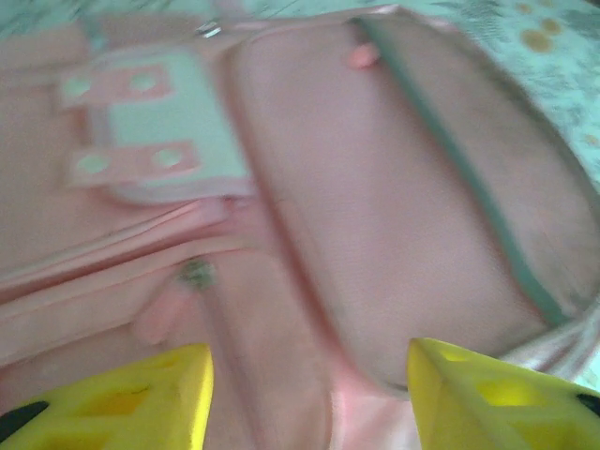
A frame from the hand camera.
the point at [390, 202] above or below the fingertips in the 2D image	above
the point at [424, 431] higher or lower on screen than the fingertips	lower
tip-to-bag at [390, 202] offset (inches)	2 to the right, then 0 up, then 4 forward
